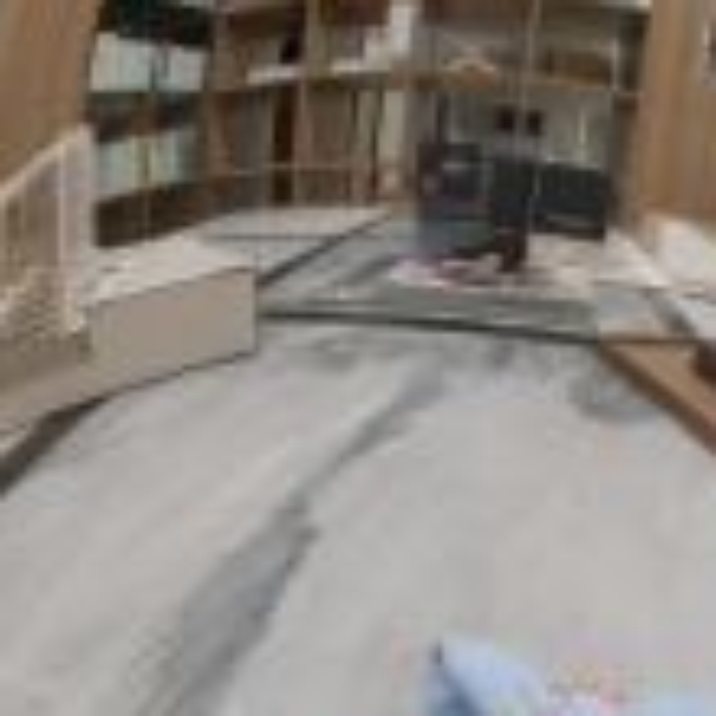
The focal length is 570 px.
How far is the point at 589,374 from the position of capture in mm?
504

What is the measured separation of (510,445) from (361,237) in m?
0.917

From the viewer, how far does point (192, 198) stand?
3.083 meters

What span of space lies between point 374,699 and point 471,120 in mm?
6613

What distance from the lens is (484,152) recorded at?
2.645 ft

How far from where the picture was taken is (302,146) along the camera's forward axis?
9.576 feet

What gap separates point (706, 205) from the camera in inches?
90.09

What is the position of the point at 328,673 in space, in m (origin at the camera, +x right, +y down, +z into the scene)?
(-0.017, 0.125, 0.206)

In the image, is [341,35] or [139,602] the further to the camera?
[341,35]

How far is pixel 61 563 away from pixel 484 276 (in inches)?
25.85

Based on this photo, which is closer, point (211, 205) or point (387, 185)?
point (211, 205)

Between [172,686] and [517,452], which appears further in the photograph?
[517,452]

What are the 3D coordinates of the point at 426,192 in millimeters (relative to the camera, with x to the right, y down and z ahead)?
(95, -267, 878)

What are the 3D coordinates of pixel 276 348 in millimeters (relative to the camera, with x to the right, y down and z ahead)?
(-82, -13, 575)

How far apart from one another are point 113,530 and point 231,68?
324.5 cm

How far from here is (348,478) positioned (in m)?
0.345

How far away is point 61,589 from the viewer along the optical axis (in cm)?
25.9

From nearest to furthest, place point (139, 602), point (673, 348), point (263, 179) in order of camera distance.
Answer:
point (139, 602), point (673, 348), point (263, 179)

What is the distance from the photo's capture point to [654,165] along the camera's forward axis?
7.609 feet

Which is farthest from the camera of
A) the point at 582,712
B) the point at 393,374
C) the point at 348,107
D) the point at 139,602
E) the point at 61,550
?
the point at 348,107

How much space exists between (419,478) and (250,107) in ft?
11.567

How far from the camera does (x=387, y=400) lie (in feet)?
1.475

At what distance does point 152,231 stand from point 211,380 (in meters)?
2.649
